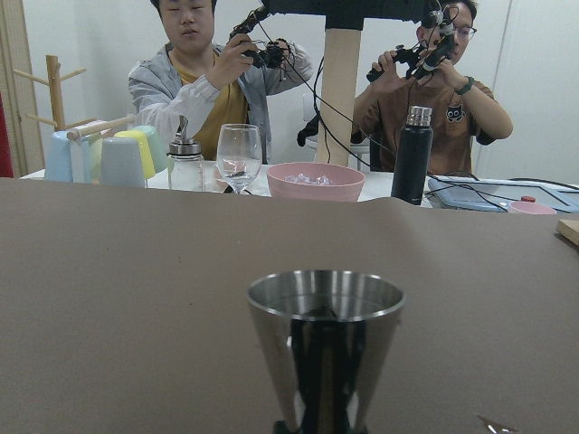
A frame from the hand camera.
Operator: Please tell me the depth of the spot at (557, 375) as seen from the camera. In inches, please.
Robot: 11.3 inches
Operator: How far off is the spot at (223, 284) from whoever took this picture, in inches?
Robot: 15.0 inches
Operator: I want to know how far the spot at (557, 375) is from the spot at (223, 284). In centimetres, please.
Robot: 26.6 centimetres
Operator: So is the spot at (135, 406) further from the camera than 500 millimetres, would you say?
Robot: No
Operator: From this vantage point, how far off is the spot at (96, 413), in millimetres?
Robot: 235 millimetres
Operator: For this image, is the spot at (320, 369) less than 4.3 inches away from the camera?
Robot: No
